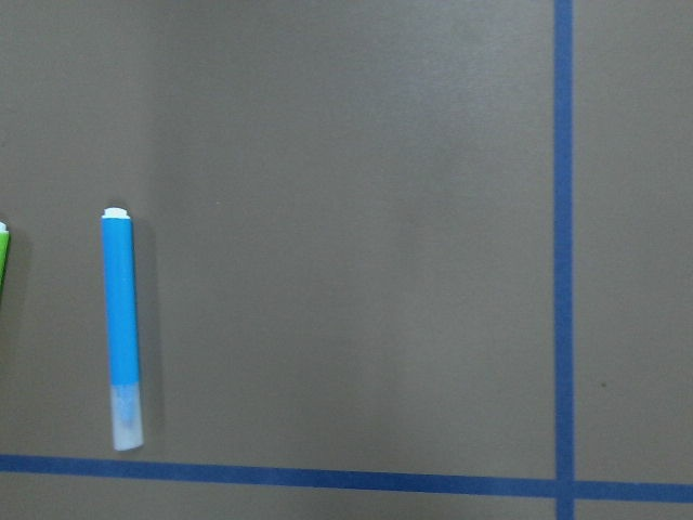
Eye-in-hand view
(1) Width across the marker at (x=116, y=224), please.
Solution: 1.5 cm
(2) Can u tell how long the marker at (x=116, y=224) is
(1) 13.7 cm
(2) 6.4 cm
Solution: 1
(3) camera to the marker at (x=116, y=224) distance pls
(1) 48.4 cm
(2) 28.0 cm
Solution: 2
